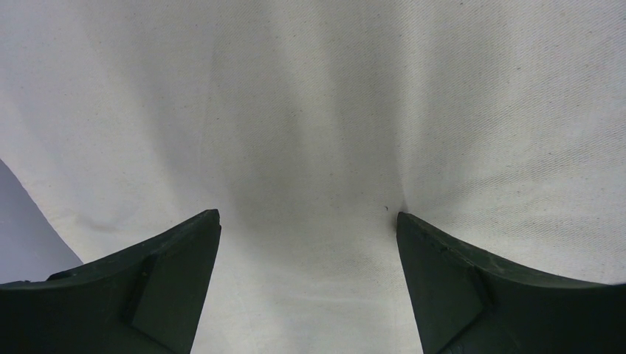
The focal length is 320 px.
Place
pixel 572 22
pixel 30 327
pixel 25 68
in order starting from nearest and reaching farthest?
pixel 30 327 < pixel 572 22 < pixel 25 68

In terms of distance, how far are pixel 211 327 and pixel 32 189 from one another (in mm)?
152

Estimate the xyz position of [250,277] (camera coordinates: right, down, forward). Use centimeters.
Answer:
(-3.8, 6.0, 19.5)

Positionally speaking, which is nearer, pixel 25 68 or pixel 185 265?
pixel 185 265

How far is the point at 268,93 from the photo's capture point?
0.136 m

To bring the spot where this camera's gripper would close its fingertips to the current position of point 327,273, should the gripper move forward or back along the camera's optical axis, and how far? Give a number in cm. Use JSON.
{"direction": "forward", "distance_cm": 2.9}

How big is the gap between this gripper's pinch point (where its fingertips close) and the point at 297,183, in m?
0.017

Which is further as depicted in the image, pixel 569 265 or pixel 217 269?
pixel 217 269

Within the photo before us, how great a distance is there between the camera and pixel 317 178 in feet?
0.493

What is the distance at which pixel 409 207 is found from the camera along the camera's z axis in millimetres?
146

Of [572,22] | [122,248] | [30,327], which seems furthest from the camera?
[122,248]

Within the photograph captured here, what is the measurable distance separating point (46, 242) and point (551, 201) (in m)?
0.319

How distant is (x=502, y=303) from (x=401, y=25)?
0.304 feet

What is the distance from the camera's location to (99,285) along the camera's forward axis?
65 millimetres

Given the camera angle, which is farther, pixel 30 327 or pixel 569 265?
pixel 569 265

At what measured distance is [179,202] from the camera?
180 millimetres

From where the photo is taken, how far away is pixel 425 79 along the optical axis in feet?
0.389

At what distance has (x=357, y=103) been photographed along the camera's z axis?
0.129 m

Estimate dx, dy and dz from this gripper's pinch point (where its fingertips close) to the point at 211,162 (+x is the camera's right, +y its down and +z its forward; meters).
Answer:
(-0.049, -0.026, 0.011)

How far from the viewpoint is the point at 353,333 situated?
0.197 m

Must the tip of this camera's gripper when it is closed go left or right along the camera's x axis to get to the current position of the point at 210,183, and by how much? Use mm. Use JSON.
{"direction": "left", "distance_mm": 51}

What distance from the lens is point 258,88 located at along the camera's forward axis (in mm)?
136

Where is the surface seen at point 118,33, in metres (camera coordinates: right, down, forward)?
(-0.086, -0.064, 0.140)

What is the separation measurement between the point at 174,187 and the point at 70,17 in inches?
3.56

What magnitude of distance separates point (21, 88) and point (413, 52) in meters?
0.200

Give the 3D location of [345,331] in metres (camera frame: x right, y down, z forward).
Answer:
(0.020, 0.095, 0.198)

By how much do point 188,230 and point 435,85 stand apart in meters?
0.105
